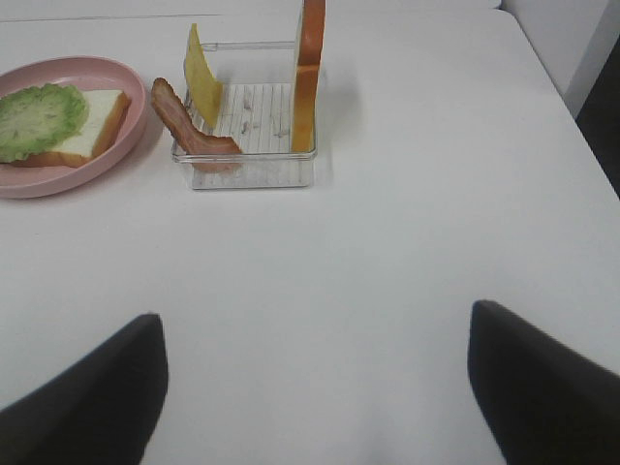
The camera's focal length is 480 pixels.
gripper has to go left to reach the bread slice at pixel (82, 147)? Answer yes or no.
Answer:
yes
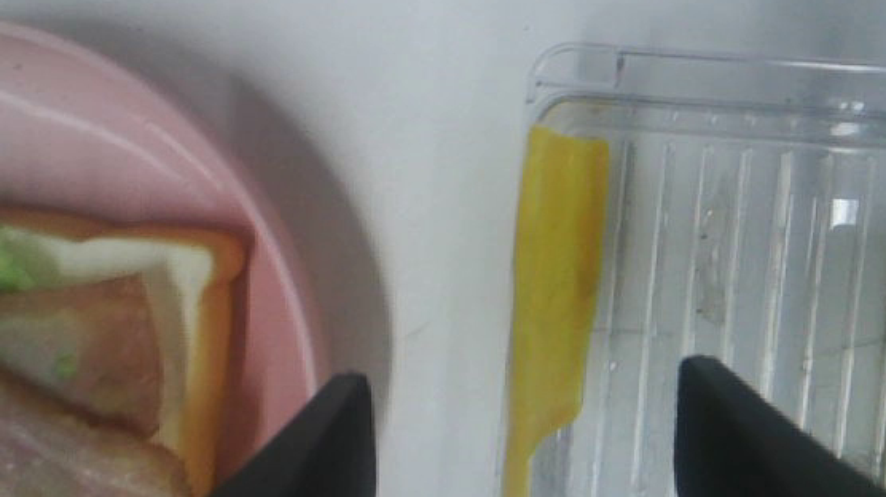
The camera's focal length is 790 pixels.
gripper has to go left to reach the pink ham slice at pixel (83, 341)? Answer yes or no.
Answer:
yes
